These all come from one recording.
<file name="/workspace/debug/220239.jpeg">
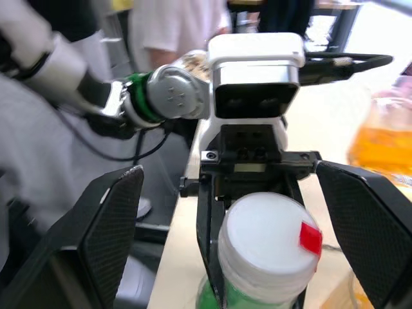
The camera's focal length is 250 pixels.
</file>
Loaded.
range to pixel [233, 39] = 5in
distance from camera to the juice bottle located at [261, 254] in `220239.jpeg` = 3in
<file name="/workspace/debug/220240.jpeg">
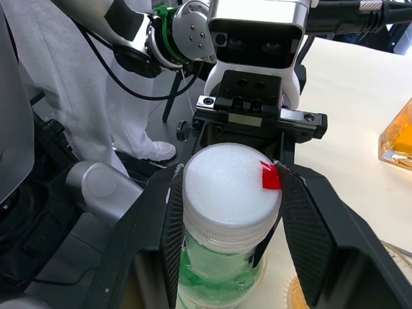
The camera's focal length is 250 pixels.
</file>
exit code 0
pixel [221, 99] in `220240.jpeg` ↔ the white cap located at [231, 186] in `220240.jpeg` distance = 2in
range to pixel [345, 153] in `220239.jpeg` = 17in
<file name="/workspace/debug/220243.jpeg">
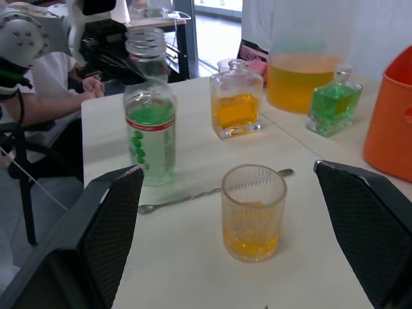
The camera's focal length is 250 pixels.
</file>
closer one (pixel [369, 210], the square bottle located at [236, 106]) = pixel [369, 210]
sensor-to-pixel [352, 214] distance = 3in
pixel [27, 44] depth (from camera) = 13in
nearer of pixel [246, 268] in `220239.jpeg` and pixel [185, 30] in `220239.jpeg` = pixel [246, 268] in `220239.jpeg`
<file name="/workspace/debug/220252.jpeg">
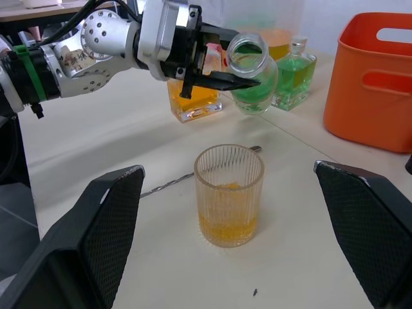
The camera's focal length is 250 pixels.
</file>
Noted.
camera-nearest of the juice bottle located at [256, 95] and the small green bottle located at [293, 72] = the juice bottle
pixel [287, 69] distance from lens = 18in
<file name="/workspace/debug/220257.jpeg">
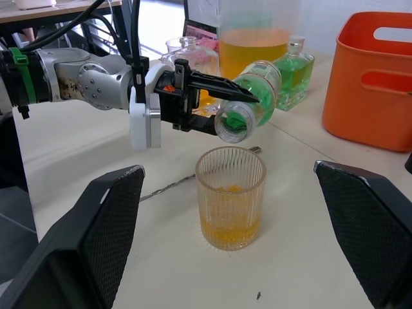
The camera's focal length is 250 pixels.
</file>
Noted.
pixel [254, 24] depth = 20in
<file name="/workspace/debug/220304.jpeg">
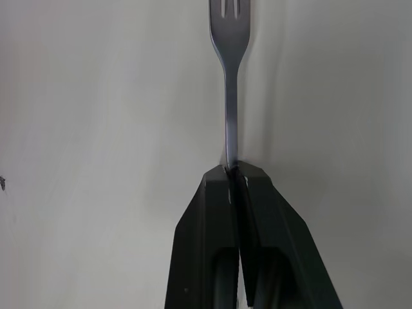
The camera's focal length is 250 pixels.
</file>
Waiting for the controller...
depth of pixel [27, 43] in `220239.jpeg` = 9in
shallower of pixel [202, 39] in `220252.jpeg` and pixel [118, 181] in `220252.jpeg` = pixel [118, 181] in `220252.jpeg`
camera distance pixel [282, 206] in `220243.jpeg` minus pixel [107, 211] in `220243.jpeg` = 7in
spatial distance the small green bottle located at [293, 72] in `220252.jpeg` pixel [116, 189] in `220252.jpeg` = 18in
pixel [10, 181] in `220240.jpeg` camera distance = 12in
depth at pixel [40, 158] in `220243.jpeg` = 39in
